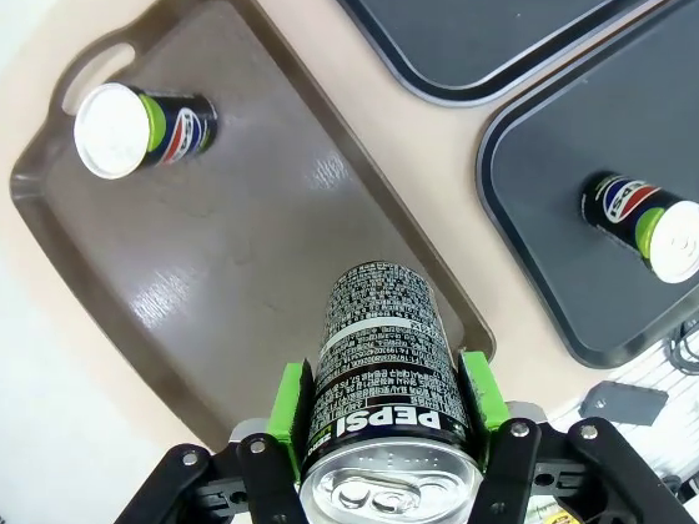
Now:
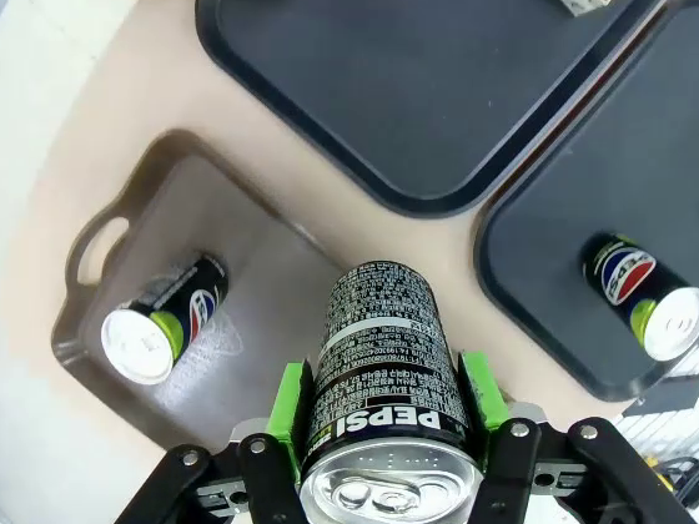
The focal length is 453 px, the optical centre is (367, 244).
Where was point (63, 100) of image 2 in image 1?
out of view
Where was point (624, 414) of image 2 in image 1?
[581, 415]
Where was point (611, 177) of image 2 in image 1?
[620, 119]
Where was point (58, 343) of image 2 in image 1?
[17, 175]
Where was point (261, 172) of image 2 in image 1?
[284, 27]
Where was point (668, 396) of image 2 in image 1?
[629, 405]
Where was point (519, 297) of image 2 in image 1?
[513, 217]
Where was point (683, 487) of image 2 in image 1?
hidden
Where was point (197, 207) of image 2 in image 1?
[210, 49]
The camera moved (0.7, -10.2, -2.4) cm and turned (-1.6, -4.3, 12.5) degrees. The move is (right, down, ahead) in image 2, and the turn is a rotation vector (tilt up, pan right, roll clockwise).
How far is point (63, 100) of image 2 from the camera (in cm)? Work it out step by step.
Same point in image 1: out of view, so can't triangulate
Depth ≈ 31.8 cm
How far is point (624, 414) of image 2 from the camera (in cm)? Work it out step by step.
Same point in image 1: (581, 415)
Lens distortion: too large to triangulate
Depth ≈ 56.9 cm
